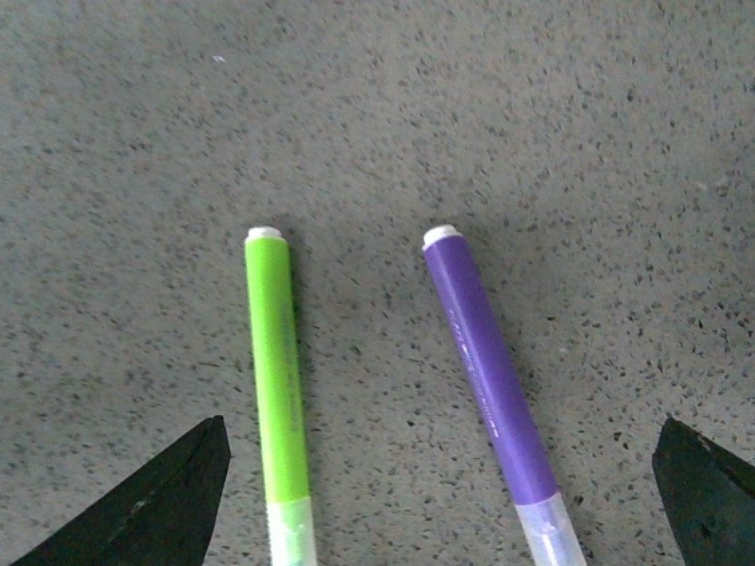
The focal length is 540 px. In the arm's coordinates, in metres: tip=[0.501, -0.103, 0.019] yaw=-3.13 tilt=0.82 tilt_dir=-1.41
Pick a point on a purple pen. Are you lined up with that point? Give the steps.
Purple pen: at (561, 563)
Spot straight below the gripper: (444, 461)
Gap right in the image: about 0.036 m
Gap up in the image: about -0.030 m
Image right, in the arm's axes = (cos(yaw), sin(yaw)) = (cos(-3.13), sin(-3.13)) = (-1.000, -0.012)
Image up, in the arm's axes = (-sin(yaw), cos(yaw)) = (0.012, -1.000)
Move = gap right * image right + gap up * image up = 0.036 * (-1.000, -0.012) + (-0.030) * (0.012, -1.000) = (-0.036, 0.030) m
New position = tip + move = (0.501, -0.103) + (-0.036, 0.030) = (0.465, -0.073) m
Length of the move = sqrt((-0.036)^2 + 0.030^2) = 0.047 m
Lined up (within 0.02 m)? 0.047 >= 0.02, so no
